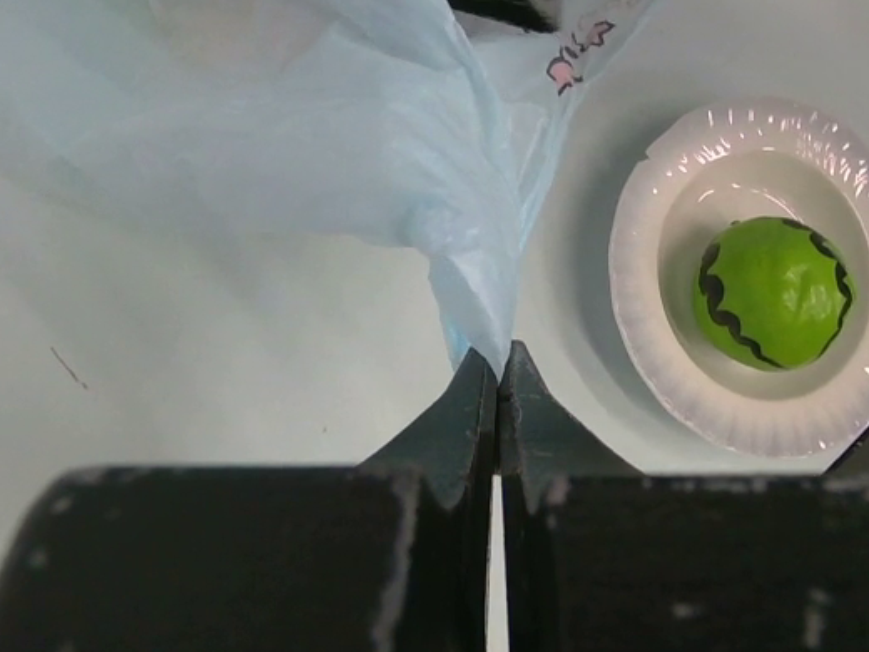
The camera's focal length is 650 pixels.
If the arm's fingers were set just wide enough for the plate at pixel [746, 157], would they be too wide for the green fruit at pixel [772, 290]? yes
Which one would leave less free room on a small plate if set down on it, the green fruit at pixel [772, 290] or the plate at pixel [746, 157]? the plate
